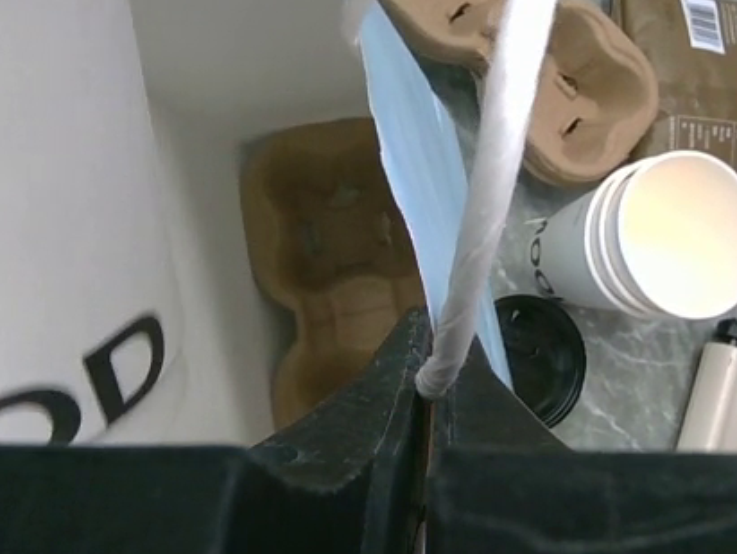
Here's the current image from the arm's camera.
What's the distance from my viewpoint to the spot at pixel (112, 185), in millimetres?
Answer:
I'd estimate 129 mm.
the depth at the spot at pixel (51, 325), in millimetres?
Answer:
About 125 mm from the camera.
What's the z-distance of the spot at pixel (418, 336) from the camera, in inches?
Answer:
Close to 5.0 in.
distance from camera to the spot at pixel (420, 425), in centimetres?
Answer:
Looks like 9.2 cm.
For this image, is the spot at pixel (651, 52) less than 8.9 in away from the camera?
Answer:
no
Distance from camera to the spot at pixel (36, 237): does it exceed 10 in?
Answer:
no
